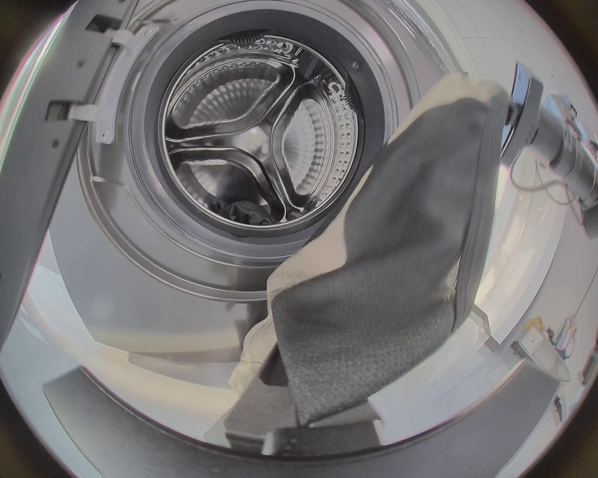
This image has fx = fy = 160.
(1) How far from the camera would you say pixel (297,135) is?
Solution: 16.3 inches
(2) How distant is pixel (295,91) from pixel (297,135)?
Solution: 5.1 inches
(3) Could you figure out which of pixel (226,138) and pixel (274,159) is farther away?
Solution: Pixel (274,159)
